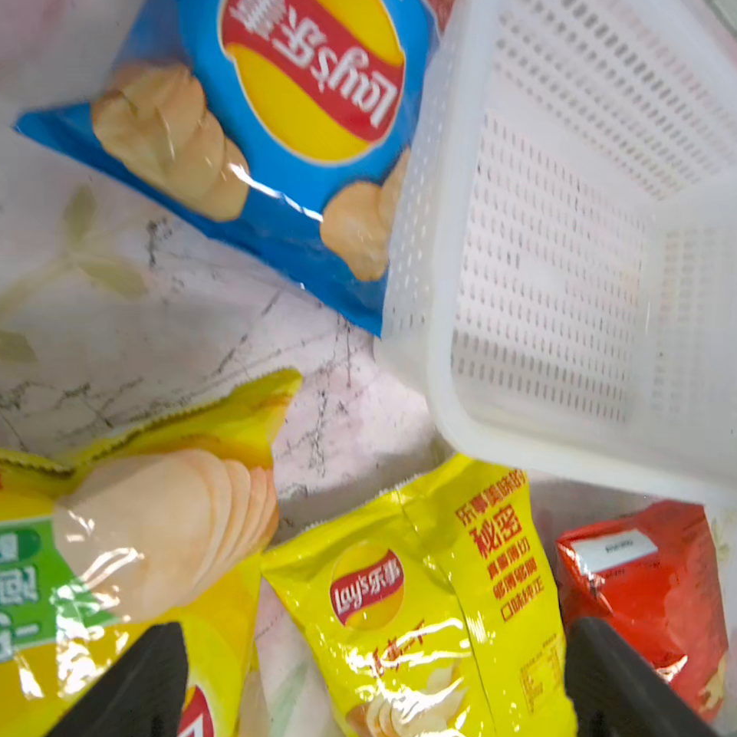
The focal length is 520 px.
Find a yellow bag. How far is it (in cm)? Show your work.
Location: (413, 590)
Opposite edges: (334, 711), (557, 607)
Span in pixels = sqrt((557 - 334)^2 + (711 - 607)^2) = 246 px
True span ≈ 13.5 cm
Depth = focal length * true span / span in pixels = 520 * 13.5 / 246 = 28.5 cm
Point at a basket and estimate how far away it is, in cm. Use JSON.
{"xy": [593, 324], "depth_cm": 42.2}
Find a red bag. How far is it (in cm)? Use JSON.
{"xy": [639, 560], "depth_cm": 35.0}
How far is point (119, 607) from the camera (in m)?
0.15
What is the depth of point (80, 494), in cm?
14.6
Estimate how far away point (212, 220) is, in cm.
21.4
